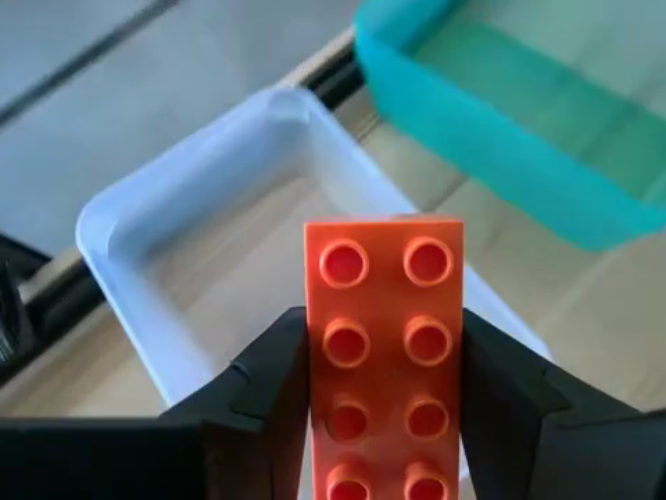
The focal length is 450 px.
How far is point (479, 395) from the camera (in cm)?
7.9
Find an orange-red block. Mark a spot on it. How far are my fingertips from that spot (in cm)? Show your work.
Where the fingertips would meet: pixel (380, 333), depth ~ 11.0 cm
Orange-red block: pixel (383, 265), depth ~ 8.7 cm
Forward = object depth - fingertip depth = 8.7 - 11.0 = -2.3 cm
Right of the fingertips ~ -0.1 cm
Down from the fingertips ~ -1.7 cm
Total distance = sqrt(forward**2 + right**2 + down**2) = sqrt((-2.3)**2 + (-0.1)**2 + (-1.7)**2) = 2.9 cm
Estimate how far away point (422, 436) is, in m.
0.088
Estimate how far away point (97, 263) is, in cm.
19.8
